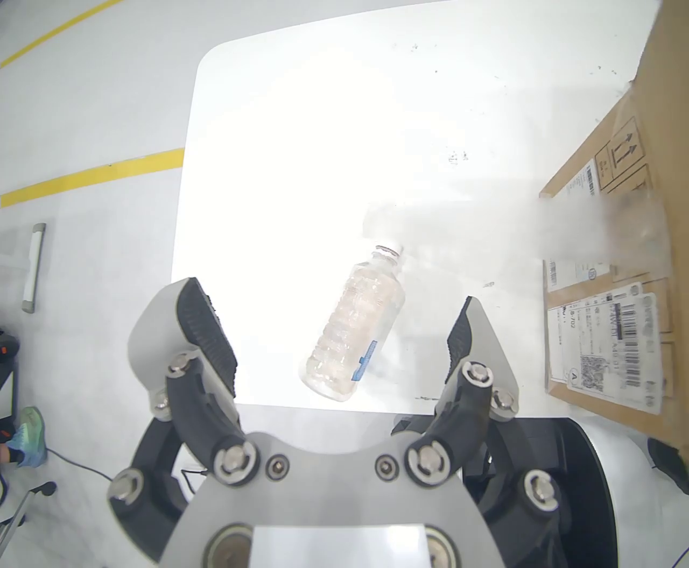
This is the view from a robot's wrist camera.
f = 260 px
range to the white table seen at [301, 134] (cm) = 36.9
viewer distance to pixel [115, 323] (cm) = 111.7
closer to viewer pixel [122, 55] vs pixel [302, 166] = pixel [302, 166]
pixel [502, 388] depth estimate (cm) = 8.5
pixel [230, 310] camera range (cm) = 35.3
